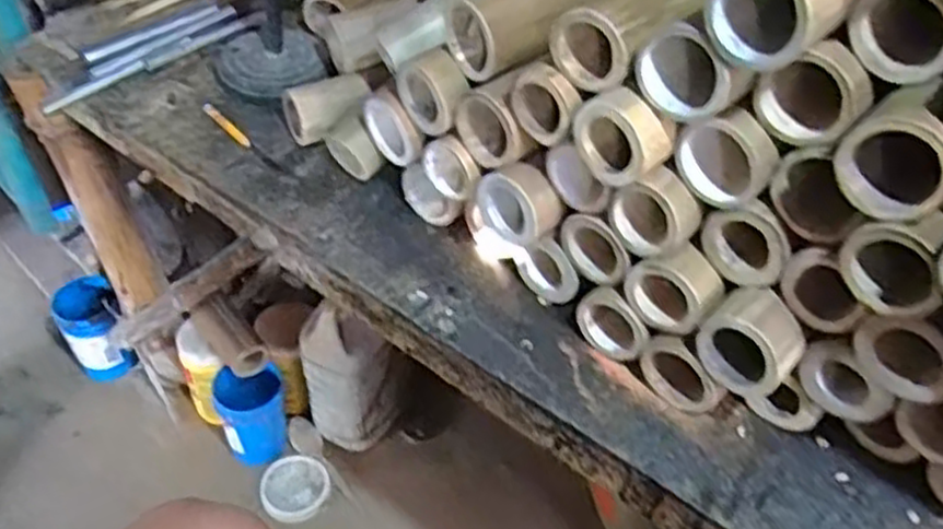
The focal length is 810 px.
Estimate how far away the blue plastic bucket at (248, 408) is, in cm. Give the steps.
Edges: (265, 364), (265, 464)
Actual size ≈ 13.2 cm
Apparent size = 464 - 364 = 100 px
Distance from the camera = focal length · actual size / apparent size = 810 · 13.2 / 100 = 106.9 cm
